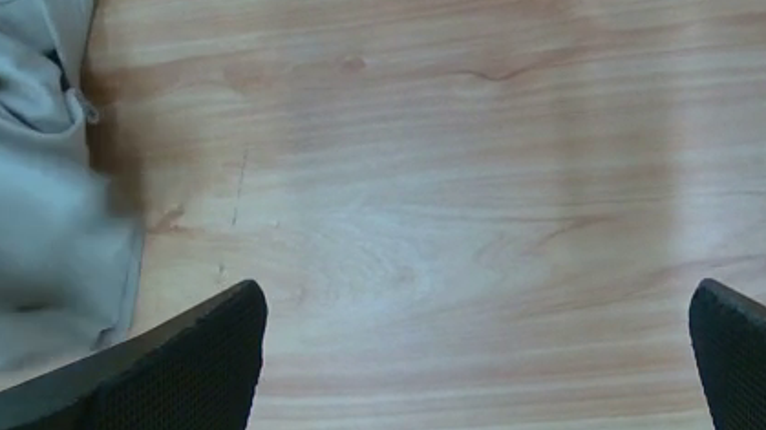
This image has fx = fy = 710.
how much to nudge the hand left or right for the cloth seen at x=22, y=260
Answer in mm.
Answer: Close to 195 millimetres left.
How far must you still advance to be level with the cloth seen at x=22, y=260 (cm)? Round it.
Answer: Around 9 centimetres to go.
